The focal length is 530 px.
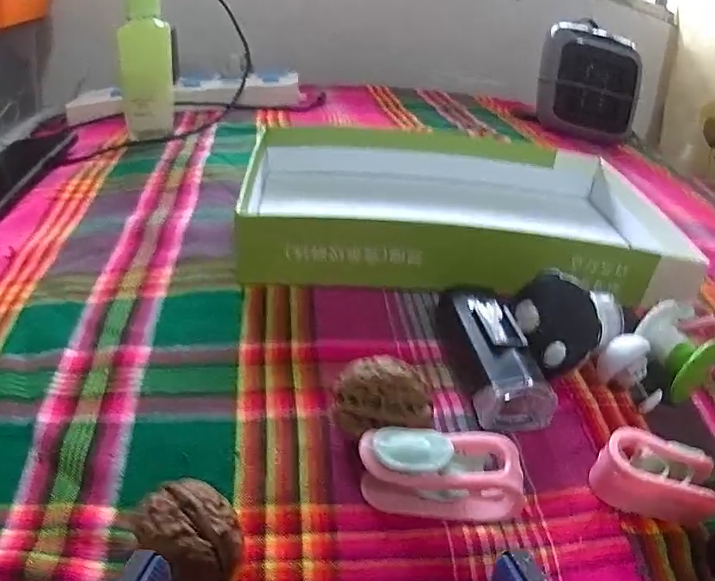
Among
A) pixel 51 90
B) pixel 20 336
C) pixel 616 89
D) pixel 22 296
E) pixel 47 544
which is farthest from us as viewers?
pixel 51 90

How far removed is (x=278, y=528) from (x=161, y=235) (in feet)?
0.641

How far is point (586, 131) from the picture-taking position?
55.5cm

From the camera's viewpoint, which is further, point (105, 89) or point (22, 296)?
point (105, 89)

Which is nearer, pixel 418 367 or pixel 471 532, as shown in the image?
pixel 471 532

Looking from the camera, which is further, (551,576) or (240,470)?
(240,470)

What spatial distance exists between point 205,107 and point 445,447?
478 millimetres

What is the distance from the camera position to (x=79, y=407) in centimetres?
17.3

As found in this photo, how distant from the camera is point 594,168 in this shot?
365 mm

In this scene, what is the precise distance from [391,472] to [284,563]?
1.54 inches

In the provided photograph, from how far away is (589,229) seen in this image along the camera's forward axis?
33.5 centimetres

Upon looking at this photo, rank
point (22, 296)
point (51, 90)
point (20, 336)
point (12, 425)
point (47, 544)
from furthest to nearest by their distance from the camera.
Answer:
point (51, 90) > point (22, 296) > point (20, 336) > point (12, 425) > point (47, 544)

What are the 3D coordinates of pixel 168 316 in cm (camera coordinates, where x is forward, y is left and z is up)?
(22.1, 8.2, -0.9)

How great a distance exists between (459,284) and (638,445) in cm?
11.3

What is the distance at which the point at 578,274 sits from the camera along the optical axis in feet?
0.803

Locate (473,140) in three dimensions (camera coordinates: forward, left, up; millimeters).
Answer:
(355, -79, 107)

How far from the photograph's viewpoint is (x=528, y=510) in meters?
0.150

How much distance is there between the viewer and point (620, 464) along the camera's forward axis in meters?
0.145

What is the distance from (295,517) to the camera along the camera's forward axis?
0.142 m

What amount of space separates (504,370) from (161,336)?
13.6 cm

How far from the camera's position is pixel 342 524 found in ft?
0.464

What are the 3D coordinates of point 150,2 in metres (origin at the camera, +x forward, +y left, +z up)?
(0.390, 0.169, 0.264)

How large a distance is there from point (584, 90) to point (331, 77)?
0.350m
